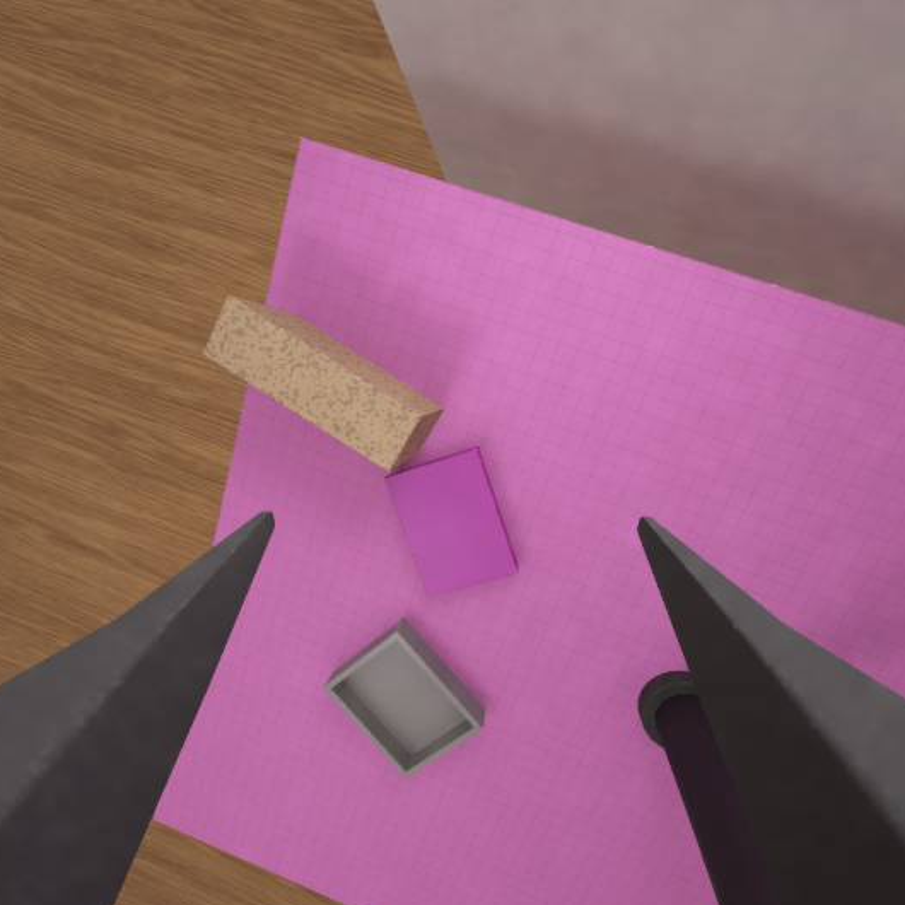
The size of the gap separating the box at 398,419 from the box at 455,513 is 1.3 centimeters.
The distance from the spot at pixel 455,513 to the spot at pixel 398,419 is 14.2 centimeters.
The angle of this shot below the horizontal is 77 deg.
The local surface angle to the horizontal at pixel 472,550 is 0 deg.
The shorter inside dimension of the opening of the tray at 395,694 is 10.9 centimeters.
